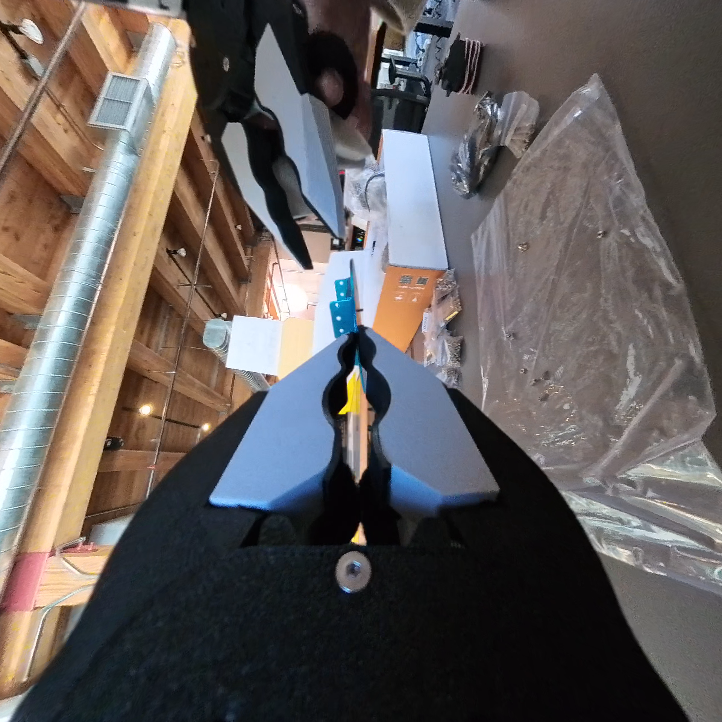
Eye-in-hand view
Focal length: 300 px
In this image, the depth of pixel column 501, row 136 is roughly 29.1 cm.
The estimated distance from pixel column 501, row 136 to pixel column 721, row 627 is 36.5 cm.
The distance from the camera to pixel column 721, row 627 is 12.2 cm.
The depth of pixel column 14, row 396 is 201.3 cm.
